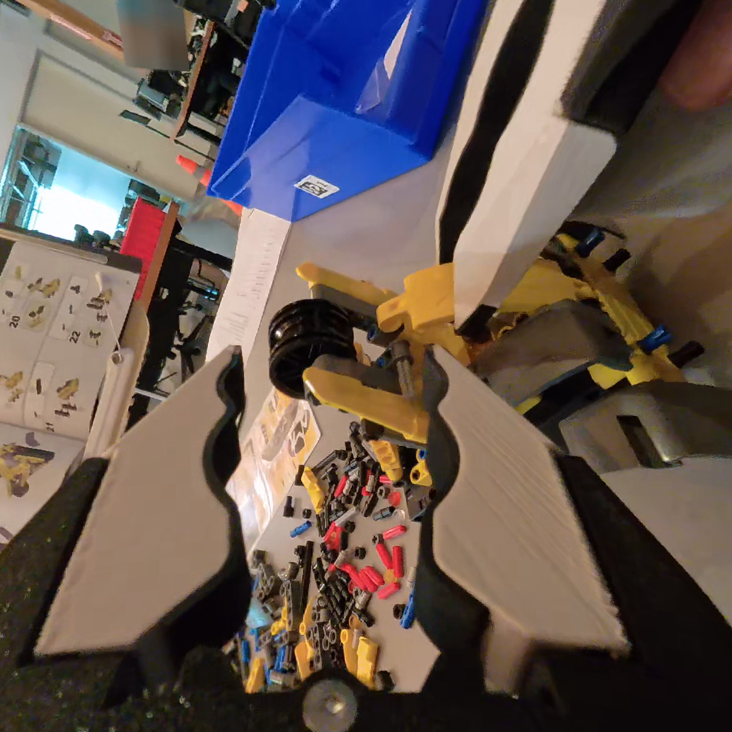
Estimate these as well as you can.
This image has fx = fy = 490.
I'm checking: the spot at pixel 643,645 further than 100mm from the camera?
no
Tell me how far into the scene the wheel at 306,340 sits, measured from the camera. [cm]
15.8cm
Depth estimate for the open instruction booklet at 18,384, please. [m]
0.443m
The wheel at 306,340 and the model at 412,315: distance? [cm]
3.5cm
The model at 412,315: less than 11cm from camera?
no
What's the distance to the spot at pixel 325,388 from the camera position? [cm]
14.4cm
